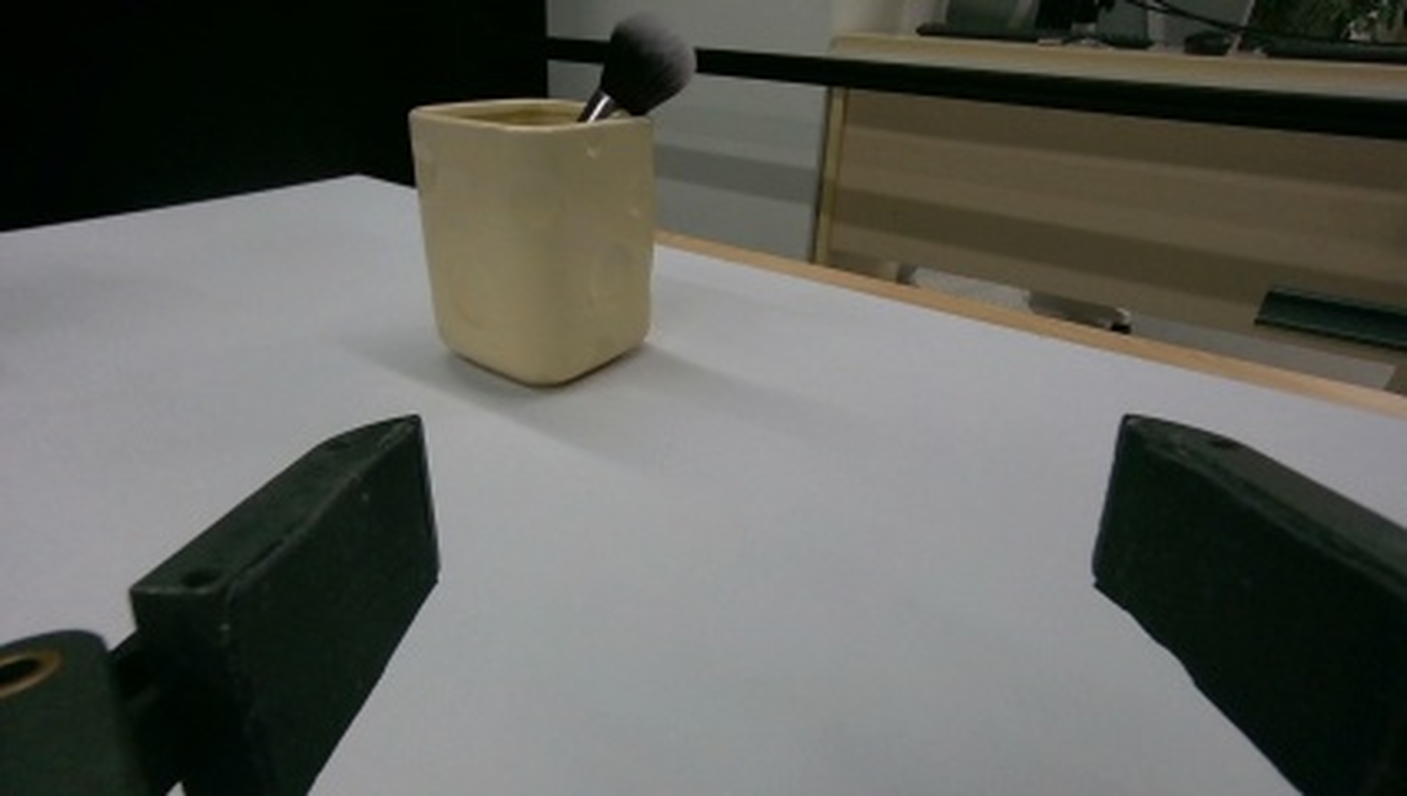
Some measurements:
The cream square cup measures 10 cm across.
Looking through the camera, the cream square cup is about 27 cm away.
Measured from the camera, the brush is 29 cm away.
